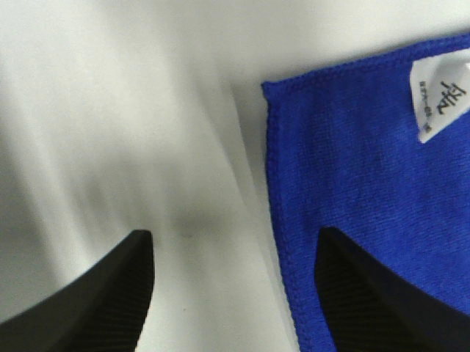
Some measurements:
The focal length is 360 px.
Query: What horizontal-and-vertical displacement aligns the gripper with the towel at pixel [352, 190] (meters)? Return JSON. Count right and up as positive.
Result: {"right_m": 0.05, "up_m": 0.01}
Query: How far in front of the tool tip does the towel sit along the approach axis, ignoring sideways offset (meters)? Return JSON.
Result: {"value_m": 0.03}
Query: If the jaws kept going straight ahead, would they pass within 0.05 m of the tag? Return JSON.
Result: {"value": false}
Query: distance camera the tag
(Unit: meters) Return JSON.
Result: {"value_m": 0.13}
